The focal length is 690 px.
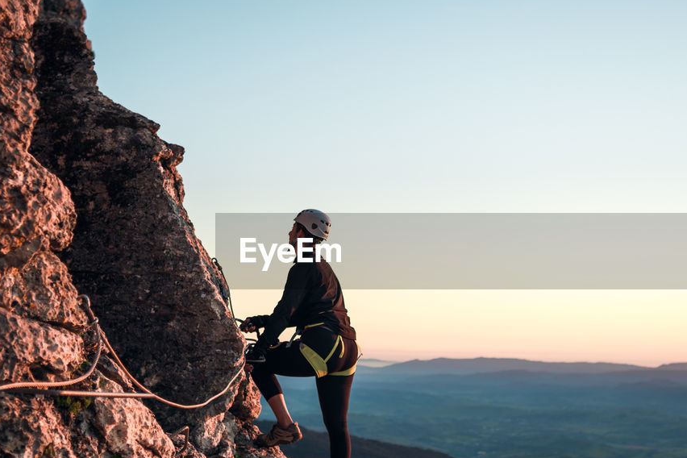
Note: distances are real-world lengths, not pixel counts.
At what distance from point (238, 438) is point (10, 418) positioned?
5.28 meters

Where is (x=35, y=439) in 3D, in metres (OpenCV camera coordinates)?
(-2.71, 1.86, 6.09)

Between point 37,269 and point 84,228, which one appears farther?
point 84,228

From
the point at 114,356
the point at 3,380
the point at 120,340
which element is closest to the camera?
the point at 3,380

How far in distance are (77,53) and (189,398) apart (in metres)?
5.25

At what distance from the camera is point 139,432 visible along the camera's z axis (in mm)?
7501

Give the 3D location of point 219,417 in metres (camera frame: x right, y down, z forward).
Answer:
(-1.82, 2.78, 10.13)

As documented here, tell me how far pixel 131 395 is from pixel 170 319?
103 inches

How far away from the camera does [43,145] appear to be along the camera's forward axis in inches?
381

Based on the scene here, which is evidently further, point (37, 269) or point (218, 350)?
point (218, 350)

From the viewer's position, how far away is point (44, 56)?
1000 cm

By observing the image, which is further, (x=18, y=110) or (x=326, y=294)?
(x=326, y=294)

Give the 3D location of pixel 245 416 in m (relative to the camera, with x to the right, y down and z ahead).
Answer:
(-1.60, 3.07, 11.24)

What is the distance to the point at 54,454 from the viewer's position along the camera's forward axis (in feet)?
20.5

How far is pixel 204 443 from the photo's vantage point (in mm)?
9640

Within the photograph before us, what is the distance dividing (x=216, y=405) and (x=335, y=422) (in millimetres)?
1787

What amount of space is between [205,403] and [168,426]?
92 cm

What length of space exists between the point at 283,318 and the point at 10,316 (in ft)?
13.1

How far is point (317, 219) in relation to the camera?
9.82 m

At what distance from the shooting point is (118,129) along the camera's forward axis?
9.98m

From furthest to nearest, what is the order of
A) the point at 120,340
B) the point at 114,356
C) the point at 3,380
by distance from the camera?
the point at 120,340
the point at 114,356
the point at 3,380

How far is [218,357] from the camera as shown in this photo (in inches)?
386

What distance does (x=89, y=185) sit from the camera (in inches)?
383
